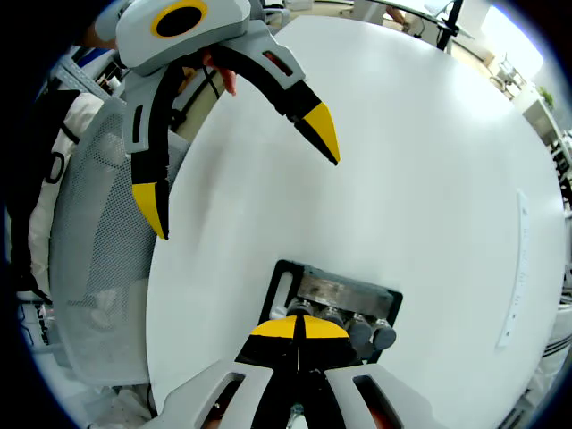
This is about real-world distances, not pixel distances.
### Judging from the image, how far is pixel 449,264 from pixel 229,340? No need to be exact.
0.28 meters

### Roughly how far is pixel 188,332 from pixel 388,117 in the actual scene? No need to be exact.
0.39 meters

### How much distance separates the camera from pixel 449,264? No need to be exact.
0.17 meters

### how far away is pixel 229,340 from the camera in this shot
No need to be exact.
0.18 meters

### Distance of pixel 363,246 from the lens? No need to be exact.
0.19 meters

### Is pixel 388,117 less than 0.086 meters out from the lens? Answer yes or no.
no

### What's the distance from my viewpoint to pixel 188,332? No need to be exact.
0.19 meters

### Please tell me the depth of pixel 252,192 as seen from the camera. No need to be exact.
0.21 meters

